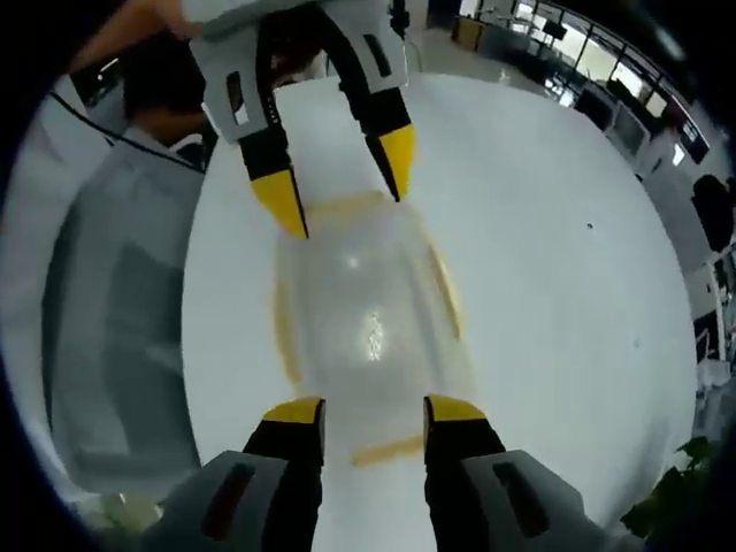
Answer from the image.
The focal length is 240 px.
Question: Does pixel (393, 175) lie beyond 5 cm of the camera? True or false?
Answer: True.

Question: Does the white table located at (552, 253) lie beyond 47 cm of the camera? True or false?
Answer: False.

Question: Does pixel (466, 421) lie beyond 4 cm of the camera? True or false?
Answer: True.

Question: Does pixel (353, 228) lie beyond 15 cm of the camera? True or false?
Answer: True.

